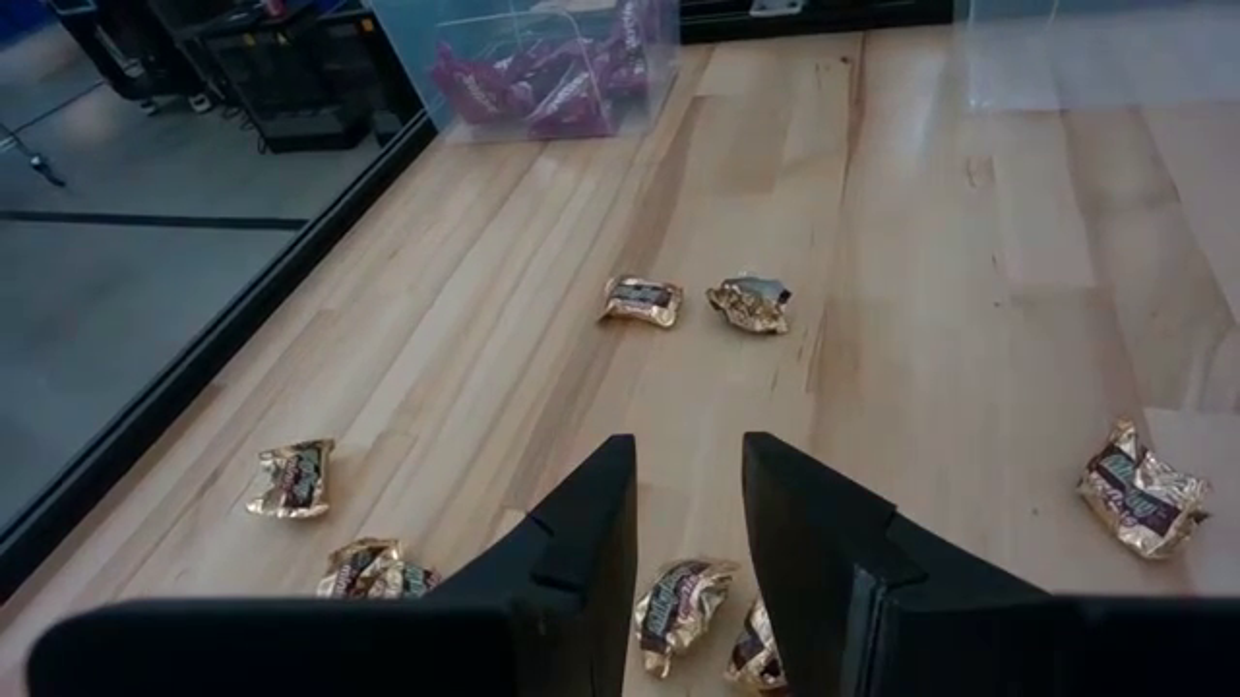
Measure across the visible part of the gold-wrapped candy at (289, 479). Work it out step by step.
Real size: about 3.7 cm
Edge pixels: (286, 518), (293, 447)
Size in pixels = sqrt((293 - 286)^2 + (518 - 447)^2) = 71 px
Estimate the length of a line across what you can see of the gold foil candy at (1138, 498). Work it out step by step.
Real size: about 3.3 cm
Edge pixels: (1112, 532), (1165, 465)
Size in pixels = sqrt((1165 - 1112)^2 + (532 - 465)^2) = 85 px
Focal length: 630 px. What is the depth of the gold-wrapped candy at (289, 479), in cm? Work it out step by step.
Distance = focal length * real size / size in pixels = 630 * 3.7 / 71 = 32.8 cm
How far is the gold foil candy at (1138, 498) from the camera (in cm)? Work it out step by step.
Distance = focal length * real size / size in pixels = 630 * 3.3 / 85 = 24.5 cm
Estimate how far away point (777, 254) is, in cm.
39.2
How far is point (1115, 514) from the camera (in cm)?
23.8
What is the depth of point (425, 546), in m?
0.298
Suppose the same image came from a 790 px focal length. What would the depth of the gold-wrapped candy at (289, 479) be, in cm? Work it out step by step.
Distance = focal length * real size / size in pixels = 790 * 3.7 / 71 = 41.2 cm
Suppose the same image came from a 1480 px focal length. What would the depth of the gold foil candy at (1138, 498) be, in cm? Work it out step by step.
Distance = focal length * real size / size in pixels = 1480 * 3.3 / 85 = 57.5 cm
